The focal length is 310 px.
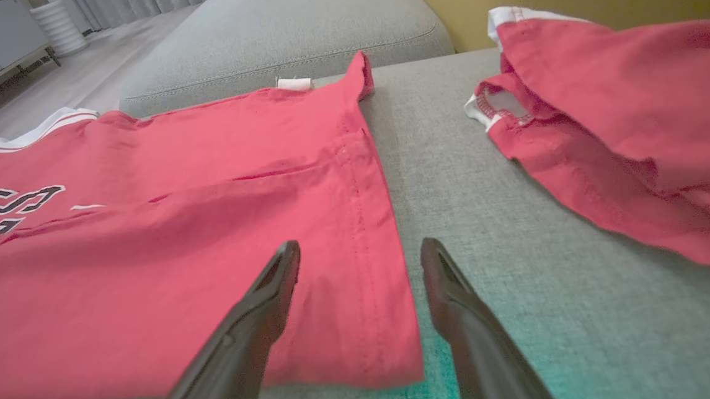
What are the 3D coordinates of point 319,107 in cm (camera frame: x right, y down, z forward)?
(-2.5, -6.3, 21.5)

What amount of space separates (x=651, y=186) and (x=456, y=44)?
0.489 metres

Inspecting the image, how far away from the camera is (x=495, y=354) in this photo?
0.062 m

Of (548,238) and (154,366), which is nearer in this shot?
(154,366)

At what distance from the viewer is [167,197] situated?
0.138 meters

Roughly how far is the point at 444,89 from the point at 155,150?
20.6cm

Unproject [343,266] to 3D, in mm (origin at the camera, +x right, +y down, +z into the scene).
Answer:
(-4, 25, 112)

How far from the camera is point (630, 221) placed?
0.114 metres

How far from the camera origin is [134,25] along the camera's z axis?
281.0cm

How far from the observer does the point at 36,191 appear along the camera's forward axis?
19.8 cm

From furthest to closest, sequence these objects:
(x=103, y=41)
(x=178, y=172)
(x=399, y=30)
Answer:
(x=103, y=41) → (x=399, y=30) → (x=178, y=172)

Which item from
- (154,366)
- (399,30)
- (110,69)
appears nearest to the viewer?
(154,366)

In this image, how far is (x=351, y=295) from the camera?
0.336 feet

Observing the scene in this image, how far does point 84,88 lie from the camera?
172.0 cm

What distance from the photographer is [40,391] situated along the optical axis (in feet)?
0.316

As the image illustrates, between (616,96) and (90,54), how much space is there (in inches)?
127.22

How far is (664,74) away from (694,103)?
28 millimetres

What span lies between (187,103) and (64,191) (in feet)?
1.035

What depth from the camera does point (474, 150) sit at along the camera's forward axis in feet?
0.538

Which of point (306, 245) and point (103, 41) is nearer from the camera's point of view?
point (306, 245)

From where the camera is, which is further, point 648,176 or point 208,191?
point 208,191

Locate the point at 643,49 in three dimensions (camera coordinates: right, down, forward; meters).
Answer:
(0.127, -0.066, 0.133)

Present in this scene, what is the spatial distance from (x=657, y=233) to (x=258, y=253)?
151 millimetres
